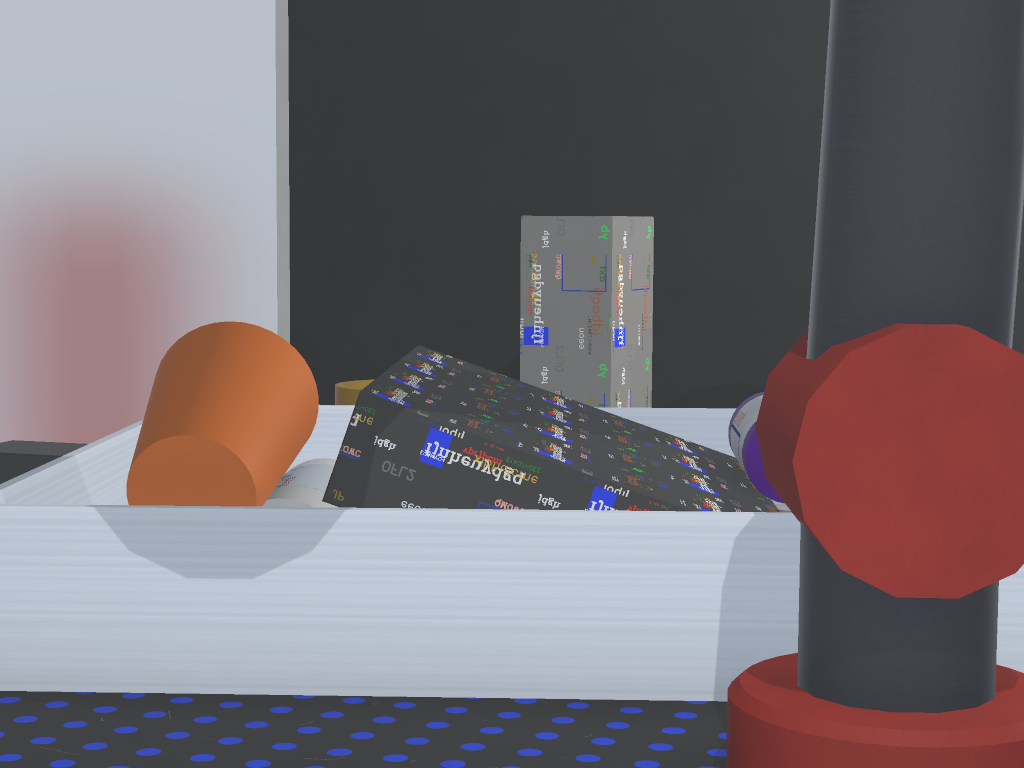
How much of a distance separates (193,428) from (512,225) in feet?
2.379

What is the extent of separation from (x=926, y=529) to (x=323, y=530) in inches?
10.10

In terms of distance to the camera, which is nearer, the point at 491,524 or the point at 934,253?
the point at 934,253

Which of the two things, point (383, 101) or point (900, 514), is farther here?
point (383, 101)

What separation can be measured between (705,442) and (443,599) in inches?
16.41

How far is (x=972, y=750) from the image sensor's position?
1.729ft

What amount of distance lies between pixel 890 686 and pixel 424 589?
0.209 meters

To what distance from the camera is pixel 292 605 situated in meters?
0.692

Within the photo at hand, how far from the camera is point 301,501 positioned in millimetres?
792

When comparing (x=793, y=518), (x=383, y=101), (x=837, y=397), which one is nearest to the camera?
(x=837, y=397)

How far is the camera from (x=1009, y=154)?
0.541m

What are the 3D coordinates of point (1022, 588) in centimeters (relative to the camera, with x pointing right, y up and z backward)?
(20.0, -8.0, -68.1)

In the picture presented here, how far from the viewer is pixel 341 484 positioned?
2.436 feet

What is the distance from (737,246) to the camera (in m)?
1.371

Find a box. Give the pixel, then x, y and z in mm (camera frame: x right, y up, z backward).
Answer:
(588, 308), at (52, 52, -1192)

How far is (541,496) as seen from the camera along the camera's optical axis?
740mm

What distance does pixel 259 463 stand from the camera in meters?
0.741

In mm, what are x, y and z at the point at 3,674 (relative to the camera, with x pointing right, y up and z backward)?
(-204, -117, -698)
